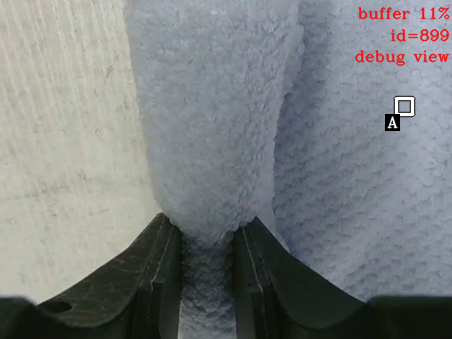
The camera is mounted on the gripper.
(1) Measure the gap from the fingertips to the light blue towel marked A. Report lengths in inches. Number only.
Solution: 3
